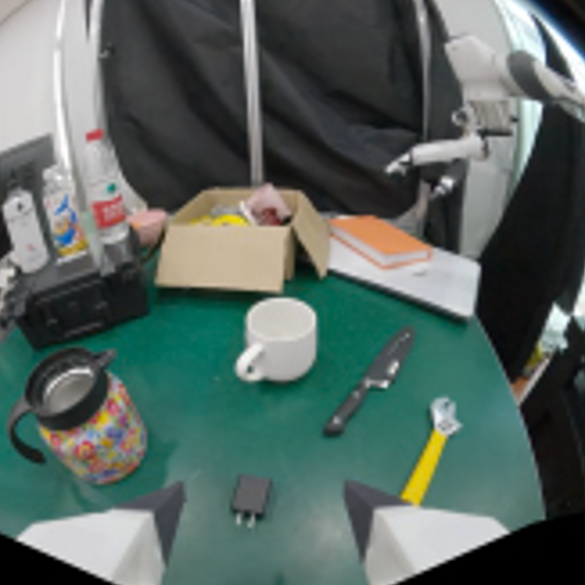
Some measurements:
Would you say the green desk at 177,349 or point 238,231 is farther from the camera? Point 238,231 is more distant.
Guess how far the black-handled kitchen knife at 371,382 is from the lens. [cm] Looks like 40.1 cm.
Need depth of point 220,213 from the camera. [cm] Depth: 78.1 cm.
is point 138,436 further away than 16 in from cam Nope
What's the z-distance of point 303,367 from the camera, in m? About 0.389 m.
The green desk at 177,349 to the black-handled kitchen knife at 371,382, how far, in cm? The distance is about 29.3 cm.
